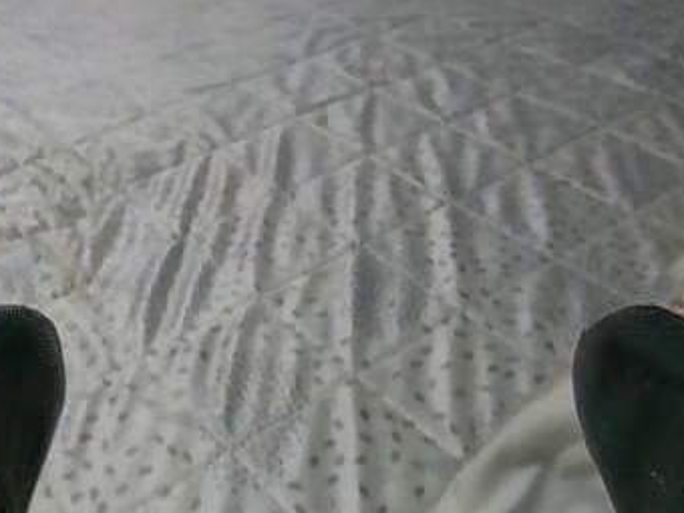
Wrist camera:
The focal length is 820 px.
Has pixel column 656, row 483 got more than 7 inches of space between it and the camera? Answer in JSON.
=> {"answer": false}
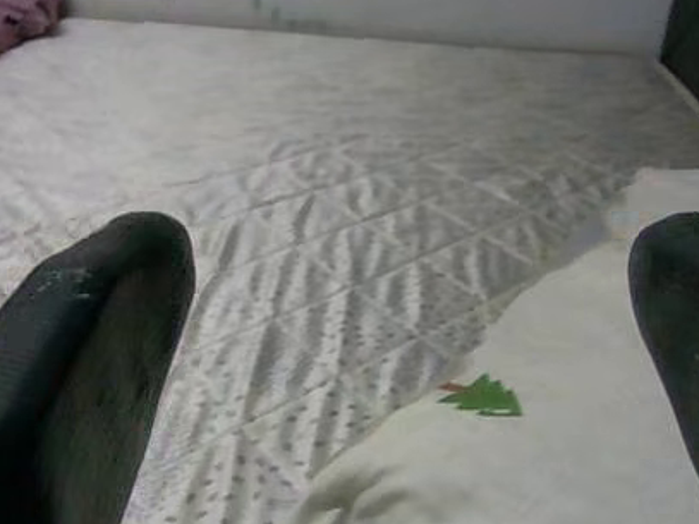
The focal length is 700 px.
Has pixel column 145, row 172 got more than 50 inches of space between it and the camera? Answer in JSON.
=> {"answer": false}
